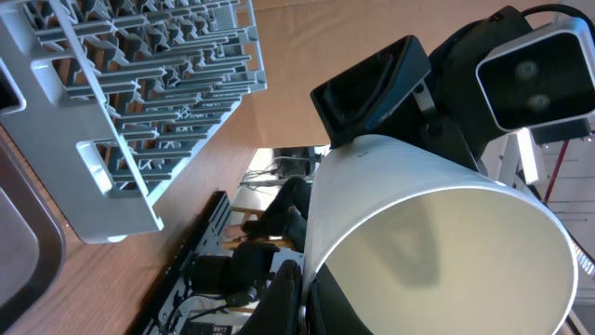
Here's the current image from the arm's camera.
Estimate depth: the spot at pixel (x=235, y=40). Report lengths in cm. 64.9 centimeters
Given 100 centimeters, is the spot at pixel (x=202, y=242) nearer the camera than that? Yes
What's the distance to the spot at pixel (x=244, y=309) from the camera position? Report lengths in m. 0.487 meters
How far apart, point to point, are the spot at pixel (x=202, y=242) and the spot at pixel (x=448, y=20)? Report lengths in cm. 75.0 centimeters
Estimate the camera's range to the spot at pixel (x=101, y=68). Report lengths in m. 0.358 meters
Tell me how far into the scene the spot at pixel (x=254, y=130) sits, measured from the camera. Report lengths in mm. 920 millimeters
